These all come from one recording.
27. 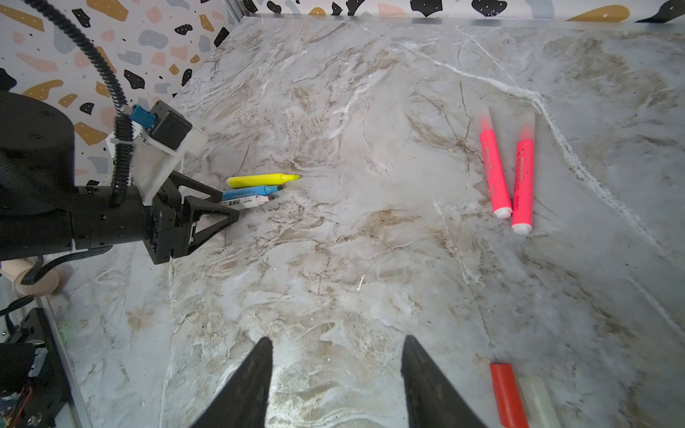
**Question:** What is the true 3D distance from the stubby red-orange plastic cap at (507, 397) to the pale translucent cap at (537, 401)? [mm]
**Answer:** 25 millimetres.

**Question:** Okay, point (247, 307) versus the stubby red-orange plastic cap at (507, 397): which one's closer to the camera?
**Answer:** The stubby red-orange plastic cap at (507, 397).

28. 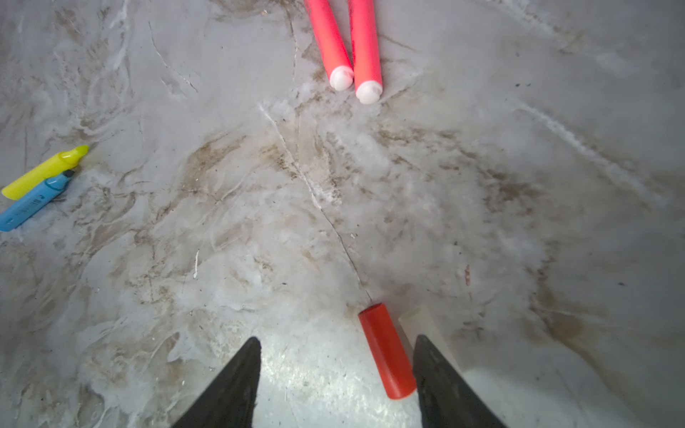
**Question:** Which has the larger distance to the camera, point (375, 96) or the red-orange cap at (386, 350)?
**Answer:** Point (375, 96).

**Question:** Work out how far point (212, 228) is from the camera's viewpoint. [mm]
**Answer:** 174 millimetres.

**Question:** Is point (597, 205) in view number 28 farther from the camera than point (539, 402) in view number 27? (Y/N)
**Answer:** N.

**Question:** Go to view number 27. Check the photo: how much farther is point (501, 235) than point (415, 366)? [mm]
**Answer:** 156 millimetres.

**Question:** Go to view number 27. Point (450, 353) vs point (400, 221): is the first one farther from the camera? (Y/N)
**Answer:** N.

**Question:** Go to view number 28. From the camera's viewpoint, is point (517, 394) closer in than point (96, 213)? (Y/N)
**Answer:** Y.

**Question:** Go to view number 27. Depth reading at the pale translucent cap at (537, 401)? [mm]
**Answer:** 181 millimetres.

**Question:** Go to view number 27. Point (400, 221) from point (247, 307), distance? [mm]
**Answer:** 205 millimetres.

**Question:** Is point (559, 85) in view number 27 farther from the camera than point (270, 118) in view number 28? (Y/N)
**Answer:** Y.

